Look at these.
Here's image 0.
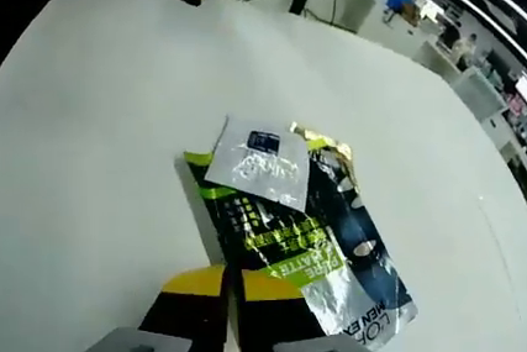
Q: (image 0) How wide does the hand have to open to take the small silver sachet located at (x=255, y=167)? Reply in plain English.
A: Approximately 6.4 cm.
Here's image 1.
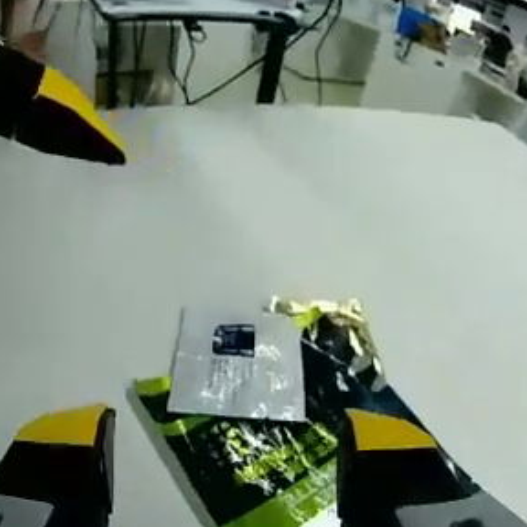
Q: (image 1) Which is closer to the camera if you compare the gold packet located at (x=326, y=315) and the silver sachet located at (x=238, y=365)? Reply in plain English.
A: It looks like the silver sachet is nearer.
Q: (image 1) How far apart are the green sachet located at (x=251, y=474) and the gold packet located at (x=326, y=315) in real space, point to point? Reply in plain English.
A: Around 10.8 cm.
